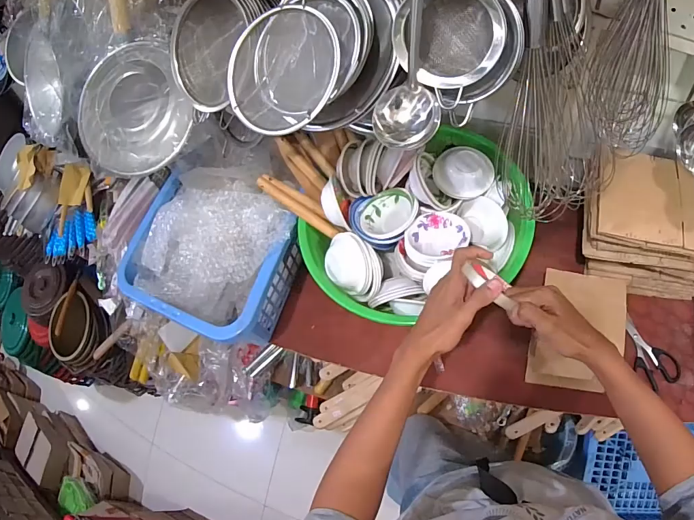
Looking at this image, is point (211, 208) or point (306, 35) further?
point (211, 208)

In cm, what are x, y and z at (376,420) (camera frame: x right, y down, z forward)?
(2.3, 17.1, 42.7)

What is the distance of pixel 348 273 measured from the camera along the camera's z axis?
584 mm

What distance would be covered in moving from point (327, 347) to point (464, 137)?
0.41m

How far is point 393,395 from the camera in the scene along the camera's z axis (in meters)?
0.44

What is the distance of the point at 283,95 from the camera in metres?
0.38

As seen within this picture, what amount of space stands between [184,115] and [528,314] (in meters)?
0.54

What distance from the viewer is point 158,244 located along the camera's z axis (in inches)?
26.03

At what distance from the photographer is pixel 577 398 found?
1.789 feet

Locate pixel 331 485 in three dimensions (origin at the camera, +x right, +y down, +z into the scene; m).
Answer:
(-0.032, 0.241, 0.409)

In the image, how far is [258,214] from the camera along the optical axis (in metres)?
0.66

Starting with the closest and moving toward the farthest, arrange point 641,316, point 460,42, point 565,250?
point 460,42 < point 641,316 < point 565,250

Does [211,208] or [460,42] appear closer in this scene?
[460,42]

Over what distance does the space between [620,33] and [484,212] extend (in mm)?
315

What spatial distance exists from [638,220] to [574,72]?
22.2cm

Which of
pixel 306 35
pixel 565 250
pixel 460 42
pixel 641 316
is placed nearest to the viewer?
pixel 460 42

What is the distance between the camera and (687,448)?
294mm

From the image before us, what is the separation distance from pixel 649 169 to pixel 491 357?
37.9cm

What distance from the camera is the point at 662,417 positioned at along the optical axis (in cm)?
31.6

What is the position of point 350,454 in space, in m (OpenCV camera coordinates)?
(-0.007, 0.205, 0.414)

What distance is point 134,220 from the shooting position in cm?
75.0

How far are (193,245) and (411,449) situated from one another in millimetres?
539
